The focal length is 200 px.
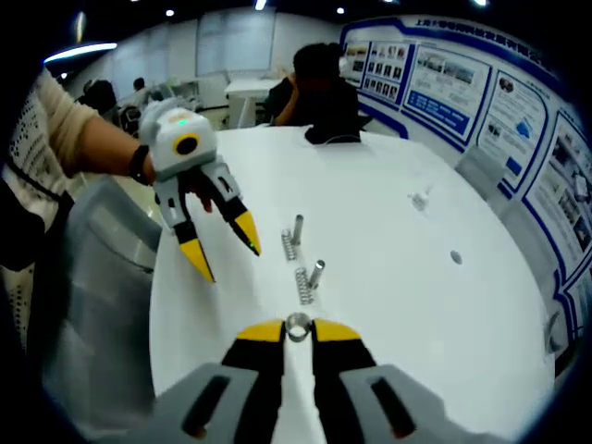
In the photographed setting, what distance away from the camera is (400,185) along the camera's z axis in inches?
19.83

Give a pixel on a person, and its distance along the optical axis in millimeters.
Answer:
[318,98], 702 millimeters

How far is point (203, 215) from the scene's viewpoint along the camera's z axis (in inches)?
13.35

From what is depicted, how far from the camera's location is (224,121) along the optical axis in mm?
2974

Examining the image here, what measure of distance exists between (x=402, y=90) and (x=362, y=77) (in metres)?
1.159

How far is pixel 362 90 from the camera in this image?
283.0 centimetres

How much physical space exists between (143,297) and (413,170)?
0.849 m

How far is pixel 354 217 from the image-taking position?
0.382 metres

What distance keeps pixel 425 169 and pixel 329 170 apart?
0.448 metres

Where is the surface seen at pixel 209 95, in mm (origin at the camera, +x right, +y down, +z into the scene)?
(-2017, -2979, 3276)

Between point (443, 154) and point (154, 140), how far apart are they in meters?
2.550

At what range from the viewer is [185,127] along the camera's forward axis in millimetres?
140

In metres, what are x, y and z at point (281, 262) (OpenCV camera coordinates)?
(-0.027, 0.052, 0.293)

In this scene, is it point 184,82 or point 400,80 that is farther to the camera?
point 184,82

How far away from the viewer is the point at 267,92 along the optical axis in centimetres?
160.8

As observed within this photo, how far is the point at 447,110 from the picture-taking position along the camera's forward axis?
1432 millimetres

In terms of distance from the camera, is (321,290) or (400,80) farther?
(400,80)

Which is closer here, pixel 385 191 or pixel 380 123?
pixel 385 191
